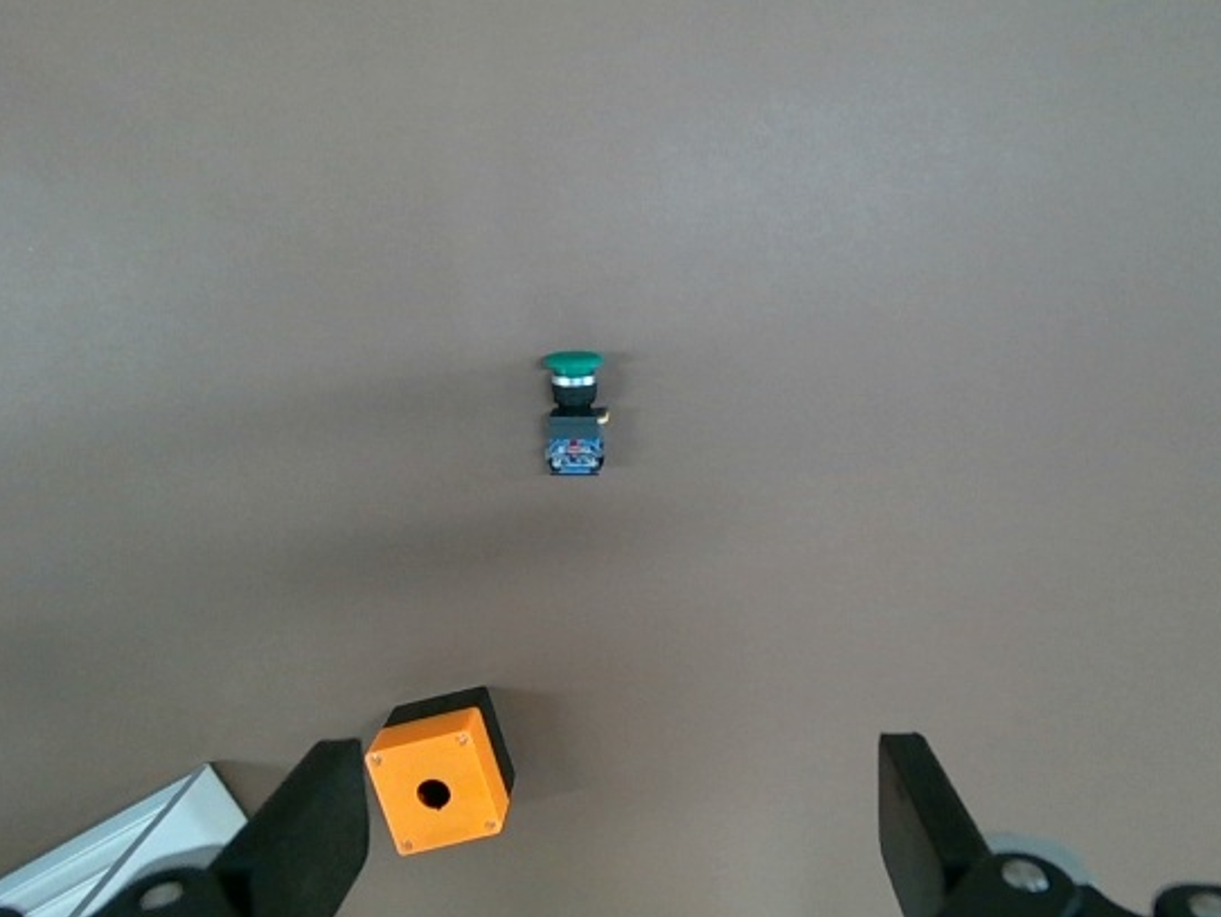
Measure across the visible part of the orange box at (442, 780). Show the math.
Actual span ≈ 9.6 cm
Opposite edges: (423, 702), (457, 840)
Apparent span = √((457 − 423)² + (840 − 702)²) = 142 px
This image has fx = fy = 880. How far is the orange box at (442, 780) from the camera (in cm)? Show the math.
Distance from the camera = focal length × actual span / apparent span = 880 × 9.6 / 142 = 59.5 cm
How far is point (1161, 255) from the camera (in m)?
0.579
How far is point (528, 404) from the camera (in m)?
0.593
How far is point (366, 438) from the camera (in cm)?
59.5
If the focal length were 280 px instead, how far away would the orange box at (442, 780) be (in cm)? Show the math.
Distance from the camera = focal length × actual span / apparent span = 280 × 9.6 / 142 = 18.9 cm
